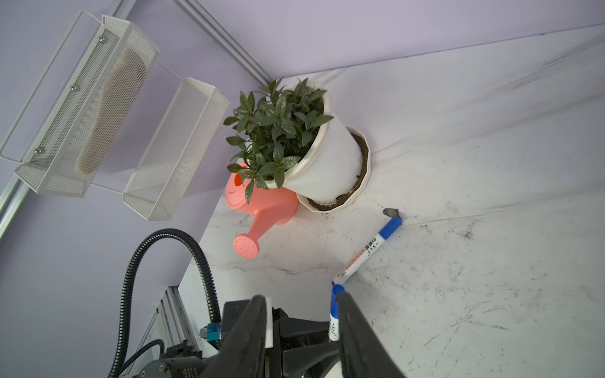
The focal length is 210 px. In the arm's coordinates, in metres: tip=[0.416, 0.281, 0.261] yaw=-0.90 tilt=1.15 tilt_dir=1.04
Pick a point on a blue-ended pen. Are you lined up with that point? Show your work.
Blue-ended pen: at (379, 239)
Going straight down, the gripper lands at: (424, 318)
Error right in the picture ≈ -0.030 m
Error up in the picture ≈ 0.090 m
Picture right, in the arm's axes = (cos(yaw), sin(yaw)) = (cos(-0.90), sin(-0.90)) = (0.622, -0.783)
Picture up, in the arm's axes = (-sin(yaw), cos(yaw)) = (0.783, 0.622)
Move = error right · picture right + error up · picture up = -0.030 · (0.622, -0.783) + 0.090 · (0.783, 0.622) = (0.052, 0.079) m
Goal = tip + move = (0.416, 0.281) + (0.052, 0.079) = (0.468, 0.360) m
Distance to move = √(0.052² + 0.079²) = 0.095 m
Lined up (within 0.02 m)? 0.095 ≥ 0.02, so no
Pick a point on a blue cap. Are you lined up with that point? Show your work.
Blue cap: at (395, 222)
Going straight down, the gripper lands at: (424, 318)
Error right in the picture ≈ -0.003 m
Error up in the picture ≈ 0.107 m
Picture right, in the arm's axes = (cos(yaw), sin(yaw)) = (cos(-0.90), sin(-0.90)) = (0.622, -0.783)
Picture up, in the arm's axes = (-sin(yaw), cos(yaw)) = (0.783, 0.622)
Move = error right · picture right + error up · picture up = -0.003 · (0.622, -0.783) + 0.107 · (0.783, 0.622) = (0.082, 0.069) m
Goal = tip + move = (0.416, 0.281) + (0.082, 0.069) = (0.498, 0.350) m
Distance to move = √(0.082² + 0.069²) = 0.107 m
Lined up (within 0.02 m)? 0.107 ≥ 0.02, so no
